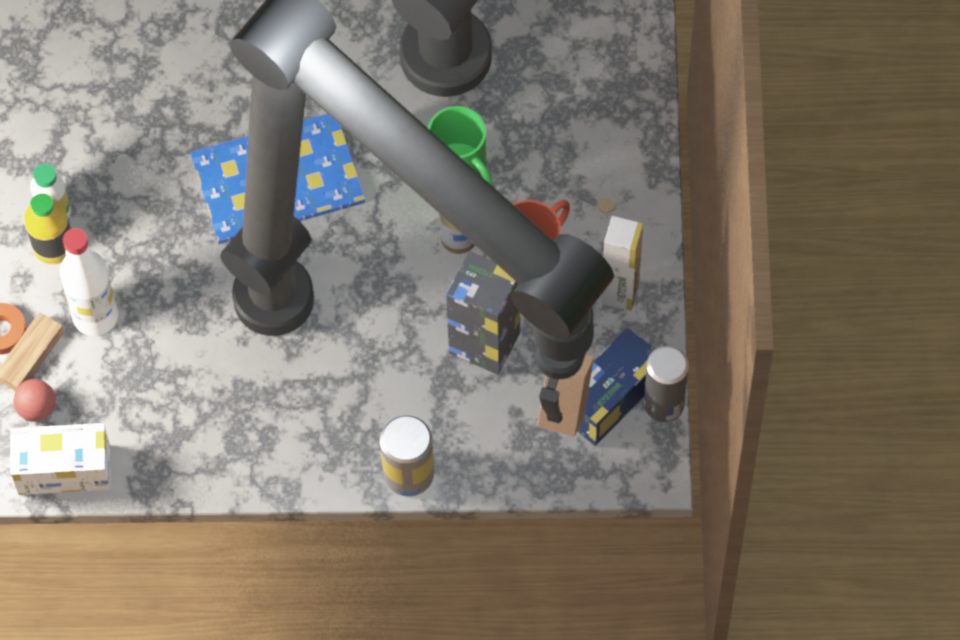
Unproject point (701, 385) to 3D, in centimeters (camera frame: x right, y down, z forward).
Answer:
(32.9, 9.7, 513.3)

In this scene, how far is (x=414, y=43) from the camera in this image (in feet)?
15.525

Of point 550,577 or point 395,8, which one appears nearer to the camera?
point 395,8

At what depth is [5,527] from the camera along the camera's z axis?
203.72 inches

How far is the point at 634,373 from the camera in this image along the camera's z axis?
14.694ft

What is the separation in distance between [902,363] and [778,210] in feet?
1.039

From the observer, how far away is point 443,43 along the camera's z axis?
4651mm

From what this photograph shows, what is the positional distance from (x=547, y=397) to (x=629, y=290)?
1.693 ft

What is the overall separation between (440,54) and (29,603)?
108.6 centimetres

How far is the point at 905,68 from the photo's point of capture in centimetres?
548.2

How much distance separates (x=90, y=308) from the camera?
4516 mm

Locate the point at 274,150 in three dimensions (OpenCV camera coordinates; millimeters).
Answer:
(-243, -200, 4089)

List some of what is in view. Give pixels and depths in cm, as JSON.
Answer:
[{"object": "bottle", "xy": [87, 286], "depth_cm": 446.2}, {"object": "ball", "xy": [34, 400], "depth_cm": 449.6}]

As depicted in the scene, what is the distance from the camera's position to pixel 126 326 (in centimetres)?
459.8

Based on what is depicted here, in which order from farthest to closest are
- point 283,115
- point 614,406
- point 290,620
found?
point 290,620, point 614,406, point 283,115

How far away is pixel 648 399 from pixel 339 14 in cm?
73.5

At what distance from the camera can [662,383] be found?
14.481 feet

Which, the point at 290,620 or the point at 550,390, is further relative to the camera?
the point at 290,620
